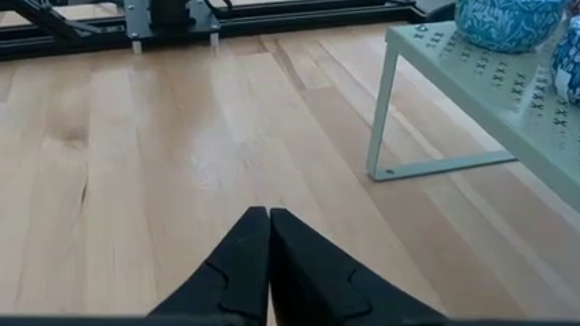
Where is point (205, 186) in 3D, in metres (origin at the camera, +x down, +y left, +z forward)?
(0.020, 0.075, 0.385)

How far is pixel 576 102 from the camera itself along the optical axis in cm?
26.0

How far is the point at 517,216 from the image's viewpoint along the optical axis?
1.286 ft

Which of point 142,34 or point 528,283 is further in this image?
point 142,34

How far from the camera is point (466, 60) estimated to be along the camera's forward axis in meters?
0.300

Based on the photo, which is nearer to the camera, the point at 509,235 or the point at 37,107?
the point at 509,235

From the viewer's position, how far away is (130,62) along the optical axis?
1.819 feet

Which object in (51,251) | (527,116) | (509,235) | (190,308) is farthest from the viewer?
(509,235)

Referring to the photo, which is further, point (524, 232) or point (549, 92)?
point (524, 232)

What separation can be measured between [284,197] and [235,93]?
7.01 inches

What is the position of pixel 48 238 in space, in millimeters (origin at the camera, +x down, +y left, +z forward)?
(59, 188, 324)

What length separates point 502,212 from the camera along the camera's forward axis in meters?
0.393

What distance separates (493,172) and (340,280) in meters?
0.405

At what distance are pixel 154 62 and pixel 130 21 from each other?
87 mm

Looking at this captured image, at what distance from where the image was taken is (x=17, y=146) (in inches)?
15.91

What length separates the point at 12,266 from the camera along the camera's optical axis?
11.85 inches

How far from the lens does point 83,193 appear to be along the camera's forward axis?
0.366 m

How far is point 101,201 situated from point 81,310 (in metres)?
0.105

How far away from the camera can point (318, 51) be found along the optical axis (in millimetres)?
611

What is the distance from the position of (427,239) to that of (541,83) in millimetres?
139

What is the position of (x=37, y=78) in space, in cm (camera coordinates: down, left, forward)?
(-10.5, 31.3, 50.8)

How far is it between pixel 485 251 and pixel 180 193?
0.245 m

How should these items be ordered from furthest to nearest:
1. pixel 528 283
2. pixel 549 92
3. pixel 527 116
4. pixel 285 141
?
pixel 285 141 > pixel 528 283 > pixel 549 92 > pixel 527 116
